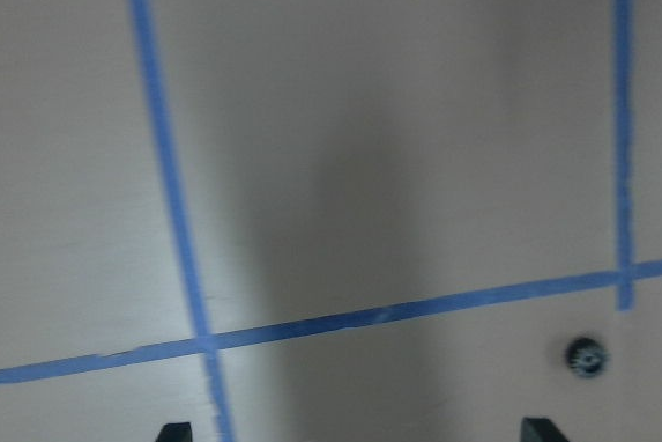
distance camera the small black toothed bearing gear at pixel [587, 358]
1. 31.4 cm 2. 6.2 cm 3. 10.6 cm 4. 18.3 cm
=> 1.
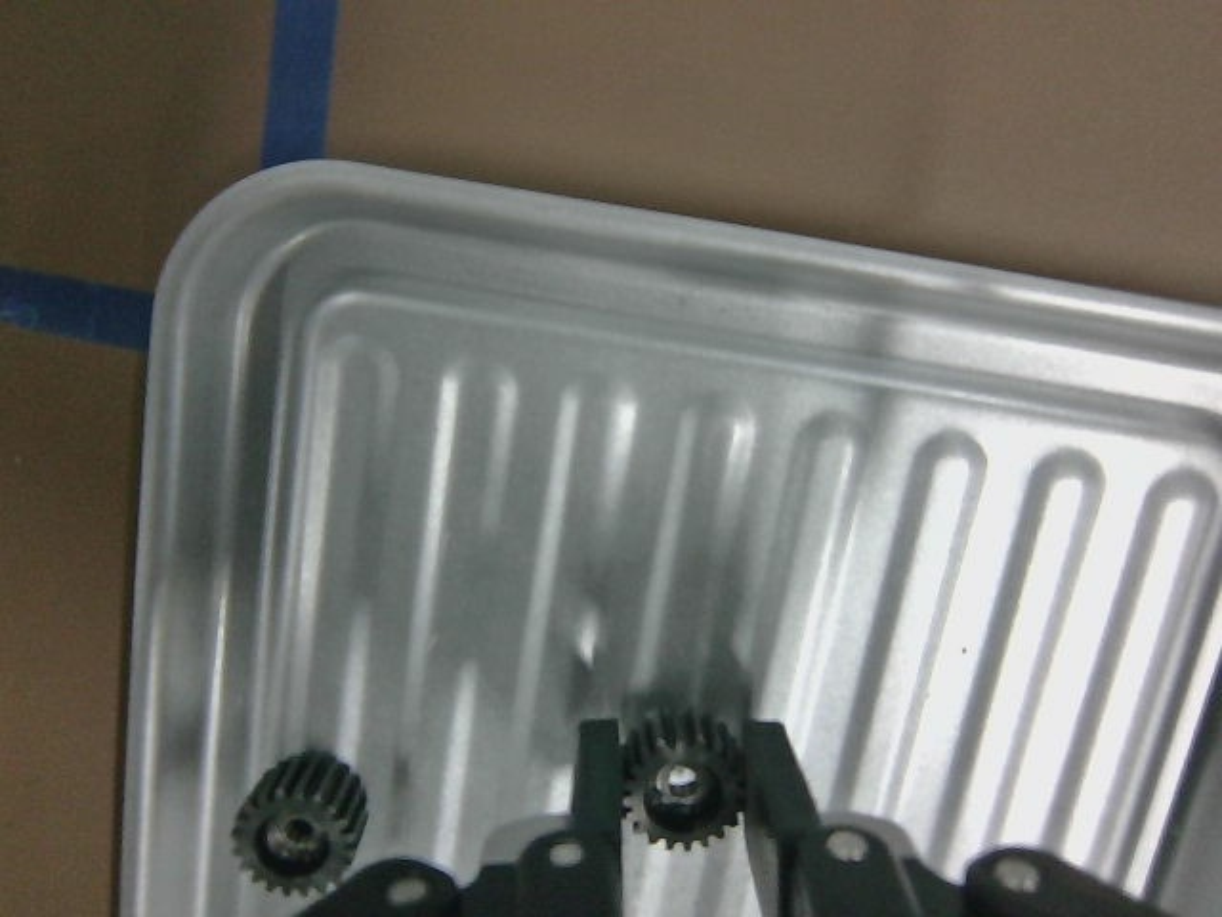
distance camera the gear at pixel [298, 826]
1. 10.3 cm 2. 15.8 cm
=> 2.
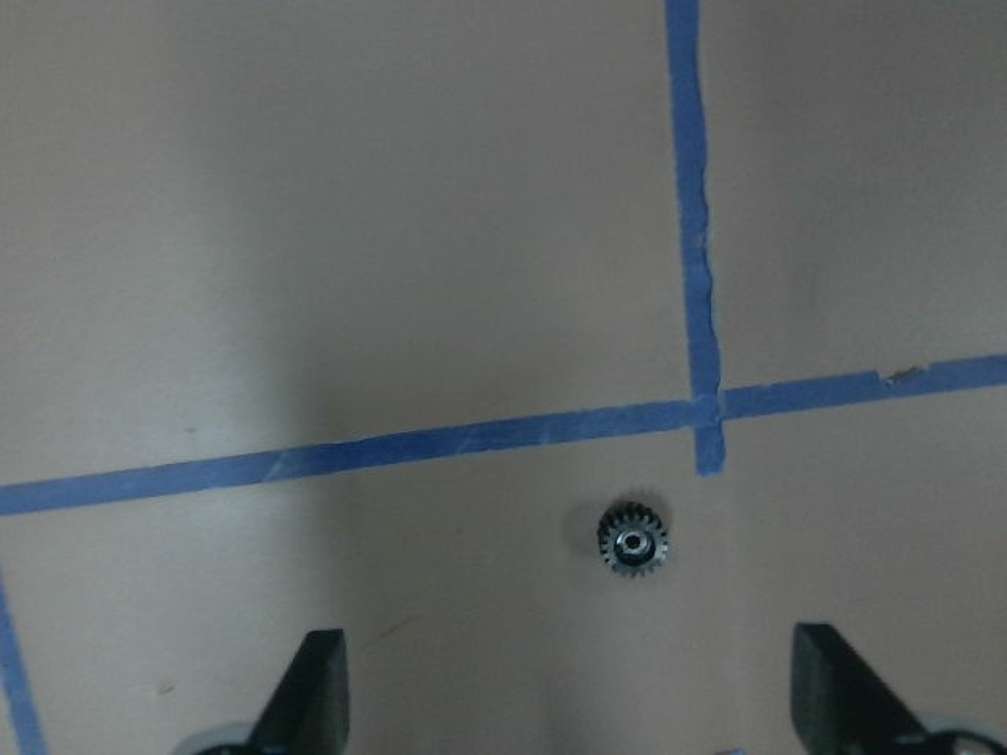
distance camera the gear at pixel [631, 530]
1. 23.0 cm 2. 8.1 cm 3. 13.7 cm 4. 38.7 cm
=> 1.
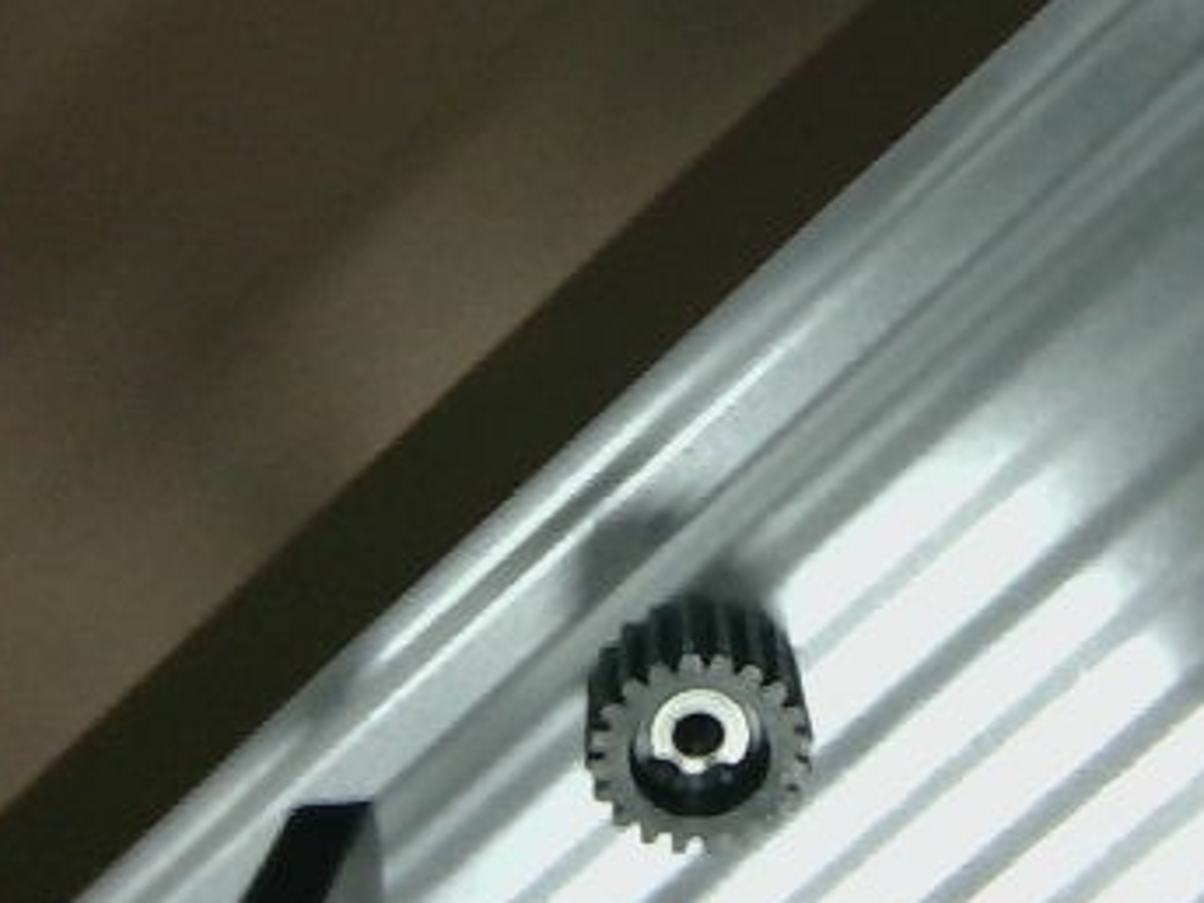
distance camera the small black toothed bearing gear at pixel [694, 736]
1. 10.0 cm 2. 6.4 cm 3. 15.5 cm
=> 3.
